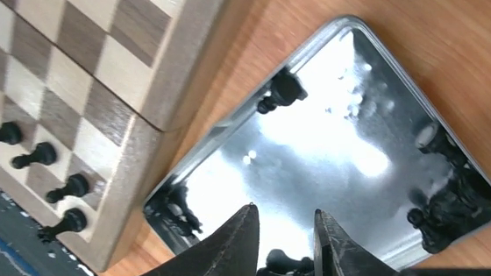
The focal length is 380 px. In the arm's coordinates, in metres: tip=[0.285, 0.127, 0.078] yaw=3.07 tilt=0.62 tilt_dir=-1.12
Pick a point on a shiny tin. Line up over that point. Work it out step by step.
Shiny tin: pixel (326, 137)
Where the gripper would land: (328, 165)
Gap right in the picture ≈ 0.000 m
Gap up in the picture ≈ 0.016 m
Picture right, in the arm's axes = (cos(yaw), sin(yaw)) = (cos(3.07), sin(3.07)) = (-0.997, 0.072)
Picture up, in the arm's axes = (-sin(yaw), cos(yaw)) = (-0.072, -0.997)
Move = gap right · picture right + gap up · picture up = 0.000 · (-0.997, 0.072) + 0.016 · (-0.072, -0.997) = (-0.001, -0.016) m
New position = tip + move = (0.285, 0.127) + (-0.001, -0.016) = (0.284, 0.111) m
Length of the move = √((-0.001)² + (-0.016)²) = 0.016 m
Lined up before moving (within 0.02 m)? 0.016 < 0.02, so yes
